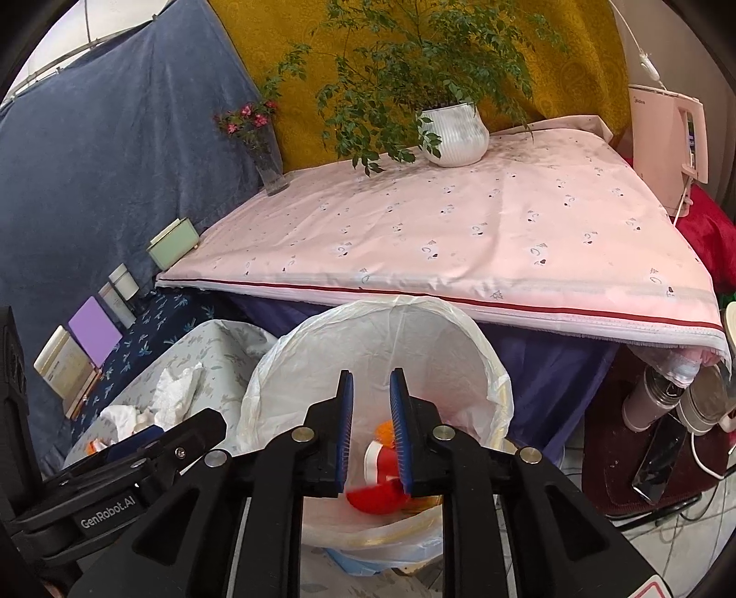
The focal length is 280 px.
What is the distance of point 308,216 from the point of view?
22.81 inches

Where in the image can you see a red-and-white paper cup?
(386, 463)

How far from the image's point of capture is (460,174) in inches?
19.30

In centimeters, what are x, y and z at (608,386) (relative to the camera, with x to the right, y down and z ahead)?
(43.7, 14.2, 37.0)

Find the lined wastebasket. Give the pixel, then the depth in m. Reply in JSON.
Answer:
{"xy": [382, 368], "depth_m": 0.368}

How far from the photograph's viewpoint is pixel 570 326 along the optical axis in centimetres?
20.0

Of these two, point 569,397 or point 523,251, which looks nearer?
point 523,251

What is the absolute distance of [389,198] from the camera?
0.498 m

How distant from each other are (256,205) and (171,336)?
1.882ft

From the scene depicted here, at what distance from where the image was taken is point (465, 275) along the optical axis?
26.0cm

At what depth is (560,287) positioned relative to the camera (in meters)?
0.207

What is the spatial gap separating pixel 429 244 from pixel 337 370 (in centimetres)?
19.1

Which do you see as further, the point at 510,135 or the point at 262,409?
the point at 510,135

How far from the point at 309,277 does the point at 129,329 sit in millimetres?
900

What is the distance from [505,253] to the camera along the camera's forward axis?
0.266 metres

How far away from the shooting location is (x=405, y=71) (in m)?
0.445

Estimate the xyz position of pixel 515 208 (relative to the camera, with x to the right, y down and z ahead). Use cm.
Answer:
(19.4, -13.5, 32.9)

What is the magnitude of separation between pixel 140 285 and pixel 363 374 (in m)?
1.004

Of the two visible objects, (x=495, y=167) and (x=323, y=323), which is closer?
(x=323, y=323)
